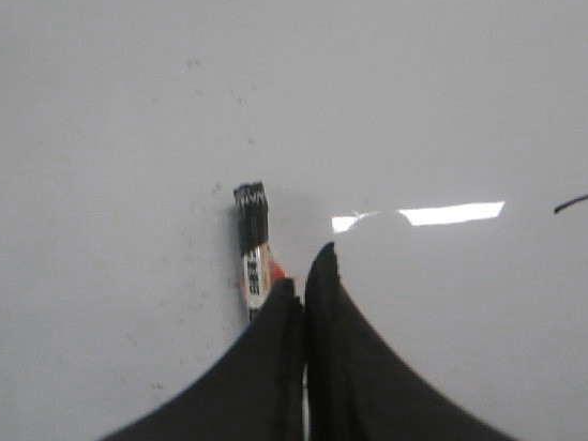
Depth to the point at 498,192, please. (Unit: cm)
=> It's 35.5 cm away.
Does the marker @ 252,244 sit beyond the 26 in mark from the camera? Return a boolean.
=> False
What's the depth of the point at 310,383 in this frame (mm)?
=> Close to 110 mm.
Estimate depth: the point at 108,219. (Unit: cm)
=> It's 36.1 cm away.
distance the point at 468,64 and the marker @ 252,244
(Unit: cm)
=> The distance is about 19.7 cm.
